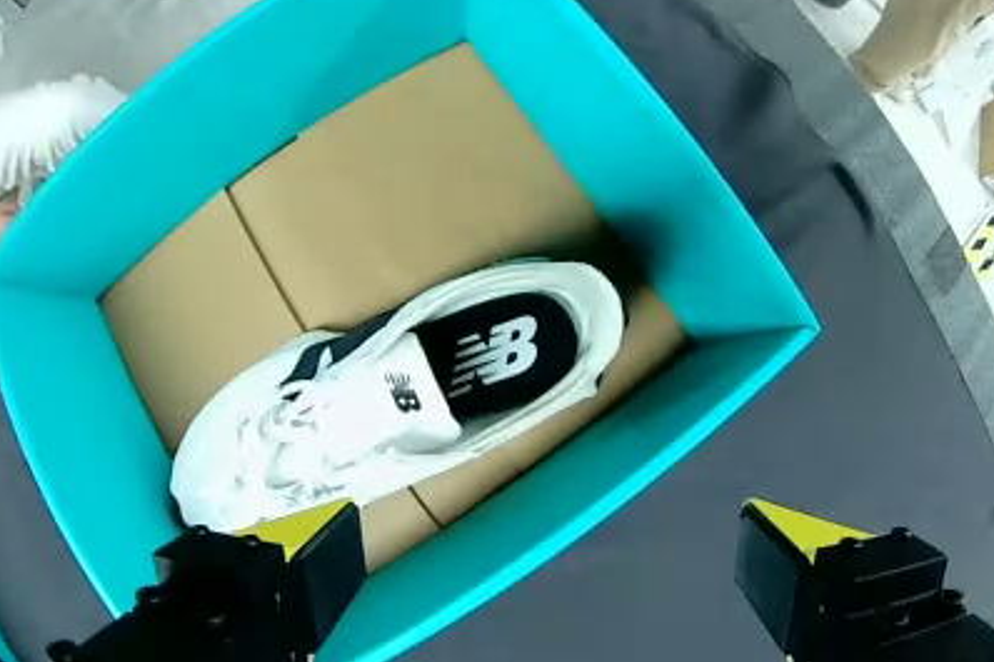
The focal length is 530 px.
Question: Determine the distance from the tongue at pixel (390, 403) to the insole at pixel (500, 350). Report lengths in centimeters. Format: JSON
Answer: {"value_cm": 7.8}

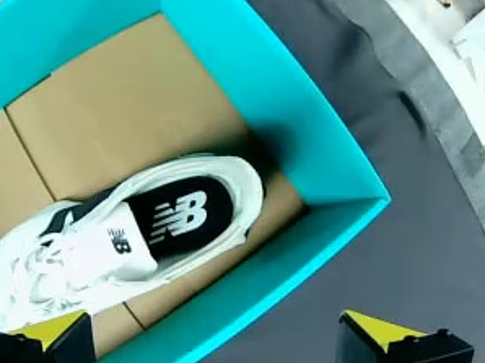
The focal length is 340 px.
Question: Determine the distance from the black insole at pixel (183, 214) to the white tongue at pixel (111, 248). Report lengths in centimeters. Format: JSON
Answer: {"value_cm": 7.8}

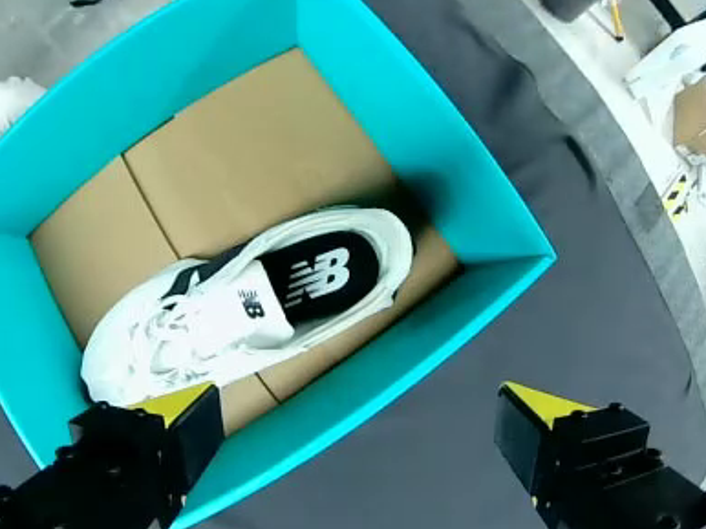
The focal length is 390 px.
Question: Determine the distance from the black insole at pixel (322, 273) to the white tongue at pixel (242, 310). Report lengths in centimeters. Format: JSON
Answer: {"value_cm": 7.8}

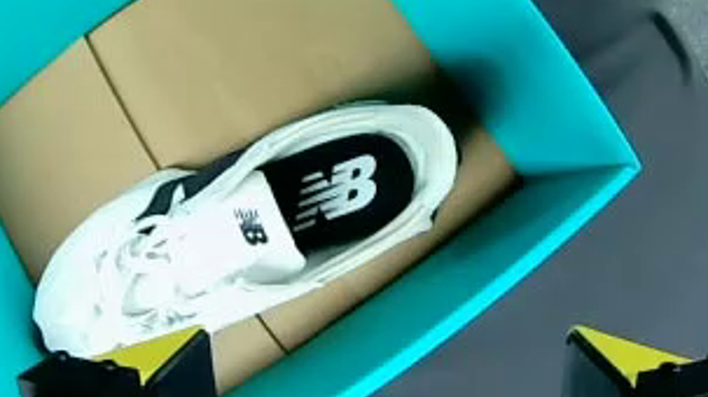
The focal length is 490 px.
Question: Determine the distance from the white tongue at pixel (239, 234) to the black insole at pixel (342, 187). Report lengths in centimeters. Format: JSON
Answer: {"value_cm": 7.8}

